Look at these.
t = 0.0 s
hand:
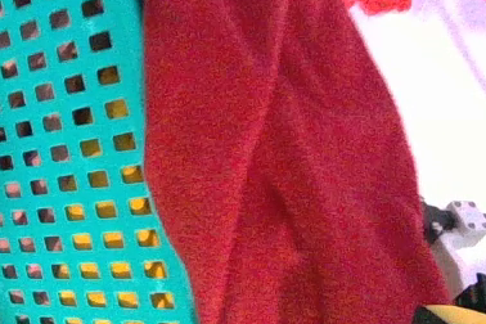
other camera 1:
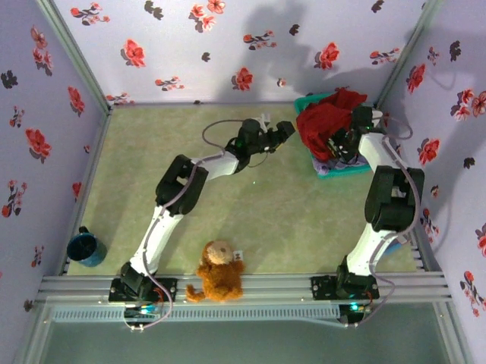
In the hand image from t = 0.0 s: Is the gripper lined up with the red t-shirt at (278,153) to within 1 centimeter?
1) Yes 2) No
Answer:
2
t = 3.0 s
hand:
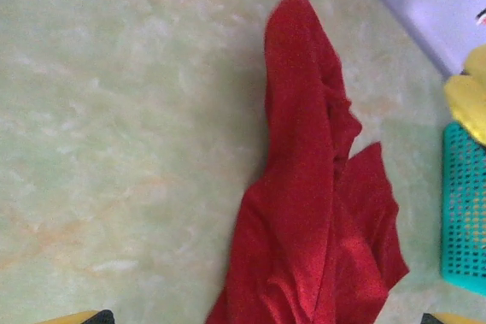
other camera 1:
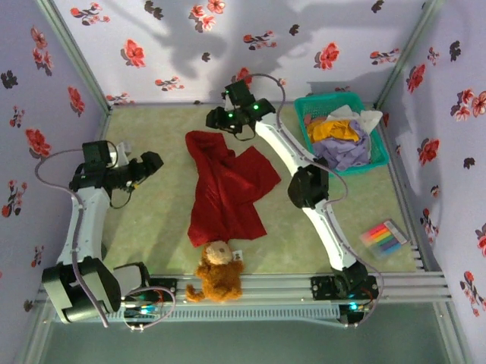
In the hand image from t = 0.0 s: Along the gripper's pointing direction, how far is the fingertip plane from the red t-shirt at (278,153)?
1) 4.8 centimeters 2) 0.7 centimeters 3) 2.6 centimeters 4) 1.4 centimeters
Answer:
1
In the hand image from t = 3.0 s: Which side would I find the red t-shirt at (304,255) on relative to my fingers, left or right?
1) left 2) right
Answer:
2
